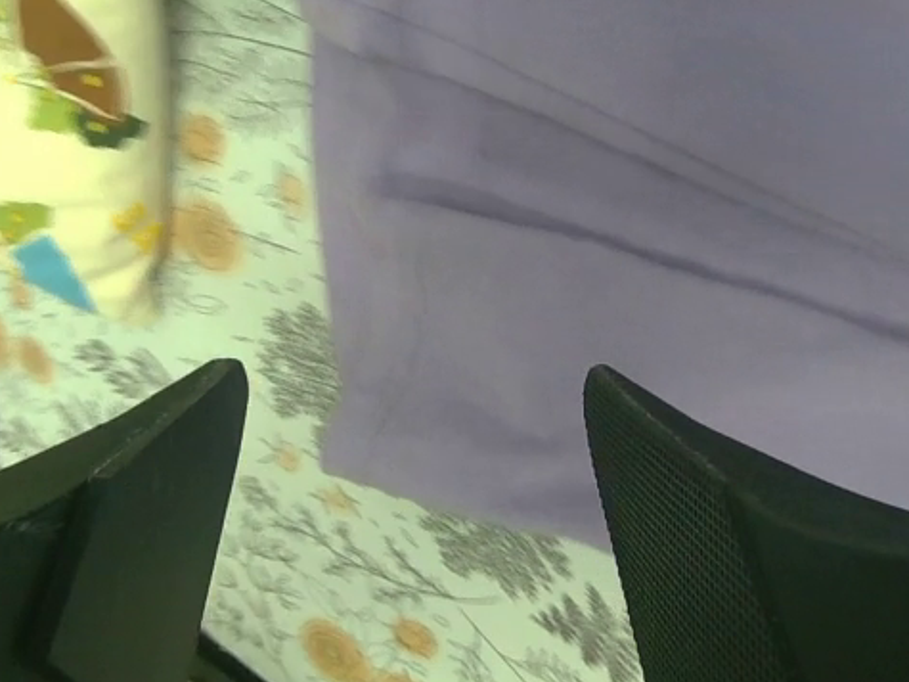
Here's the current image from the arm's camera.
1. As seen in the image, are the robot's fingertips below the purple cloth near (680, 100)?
Yes.
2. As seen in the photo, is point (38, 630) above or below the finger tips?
Point (38, 630) appears below the finger tips in the photo.
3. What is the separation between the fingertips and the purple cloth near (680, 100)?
From the fingertips, the distance to the purple cloth comes to 104 millimetres.
